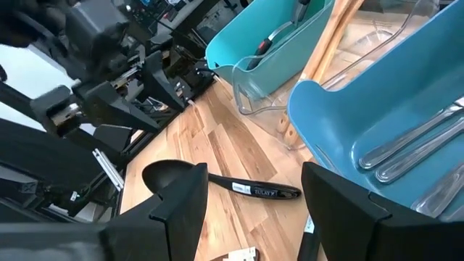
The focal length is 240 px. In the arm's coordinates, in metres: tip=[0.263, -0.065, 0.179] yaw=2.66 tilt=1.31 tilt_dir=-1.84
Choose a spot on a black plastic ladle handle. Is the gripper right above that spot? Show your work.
Black plastic ladle handle: at (249, 190)
Where the gripper would land: below the picture
Offset right in the picture ≈ -0.118 m
Offset up in the picture ≈ 0.131 m
Picture right, in the arm's axes = (cos(yaw), sin(yaw)) = (cos(2.66), sin(2.66)) = (-0.886, 0.463)
Picture up, in the arm's axes = (-sin(yaw), cos(yaw)) = (-0.463, -0.886)
Move = offset right × picture right + offset up × picture up = -0.118 × (-0.886, 0.463) + 0.131 × (-0.463, -0.886) = (0.044, -0.171) m
Target = tip + move = (0.263, -0.065) + (0.044, -0.171) = (0.307, -0.236) m
Length of the move = √(0.044² + (-0.171)²) = 0.177 m
Lined up (within 0.02 m)? 0.177 ≥ 0.02, so no
